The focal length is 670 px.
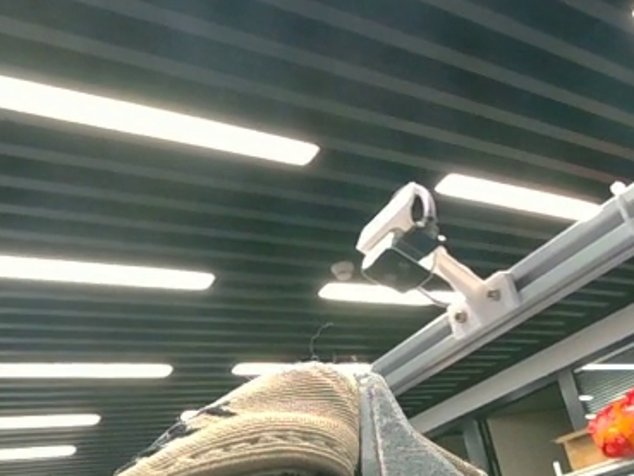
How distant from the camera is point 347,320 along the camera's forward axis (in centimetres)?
366.0

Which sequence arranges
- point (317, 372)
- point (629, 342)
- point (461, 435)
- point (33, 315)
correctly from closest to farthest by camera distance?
point (317, 372) < point (33, 315) < point (629, 342) < point (461, 435)

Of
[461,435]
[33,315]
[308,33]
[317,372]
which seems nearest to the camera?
[317,372]

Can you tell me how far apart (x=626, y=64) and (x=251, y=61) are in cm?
125.0

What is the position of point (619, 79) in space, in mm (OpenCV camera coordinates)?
(1059, -553, 2311)

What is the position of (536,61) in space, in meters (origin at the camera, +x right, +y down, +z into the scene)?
(0.720, -0.577, 2.187)

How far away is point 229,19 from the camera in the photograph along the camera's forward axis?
1850 mm

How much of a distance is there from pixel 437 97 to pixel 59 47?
3.757ft

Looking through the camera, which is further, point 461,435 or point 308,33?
point 461,435

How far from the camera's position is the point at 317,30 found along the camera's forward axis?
1936mm

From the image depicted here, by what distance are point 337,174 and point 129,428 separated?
2532 millimetres

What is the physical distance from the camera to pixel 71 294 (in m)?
2.972

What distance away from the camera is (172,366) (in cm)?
368.9

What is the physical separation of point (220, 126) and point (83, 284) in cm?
115.8

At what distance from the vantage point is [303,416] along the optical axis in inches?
3.66

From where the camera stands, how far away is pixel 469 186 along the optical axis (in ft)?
8.847

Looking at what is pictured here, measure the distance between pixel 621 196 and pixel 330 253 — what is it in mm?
2687

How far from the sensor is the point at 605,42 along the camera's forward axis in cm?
213.1

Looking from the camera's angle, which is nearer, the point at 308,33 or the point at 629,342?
the point at 308,33

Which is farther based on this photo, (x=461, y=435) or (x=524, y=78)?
(x=461, y=435)

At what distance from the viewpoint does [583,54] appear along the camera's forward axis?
2156 mm

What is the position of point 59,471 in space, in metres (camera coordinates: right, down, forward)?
(-1.668, 1.514, 4.289)

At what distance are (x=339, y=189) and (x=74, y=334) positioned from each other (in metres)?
1.523
